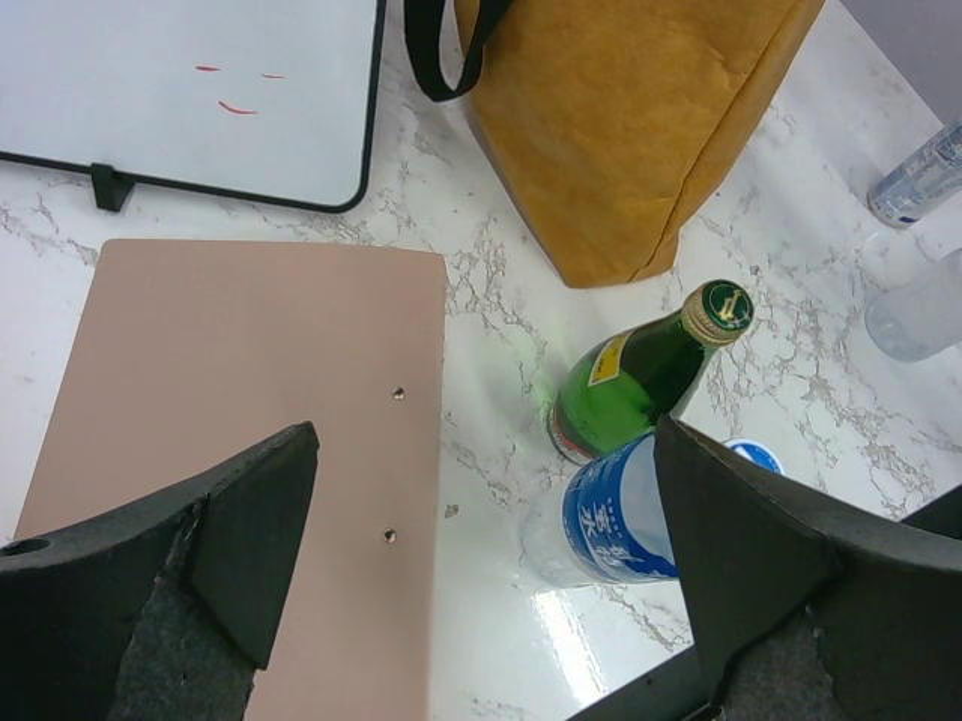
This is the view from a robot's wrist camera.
Prompt: I need the distance between the fingertips and the green bottle @ (639,376). A rough figure will do. Reply in plain English.
Response: 17 cm, roughly.

Prompt: Which direction and how far sideways to align the fingertips with the canvas bag @ (617,108)? A rough figure will do. Reply in plain English.
Response: 8 cm right to line up with the canvas bag @ (617,108).

Prompt: Along the viewing direction, how far away is the canvas bag @ (617,108)? A rough figure will do. Reply in plain English.
Response: It's 34 cm away.

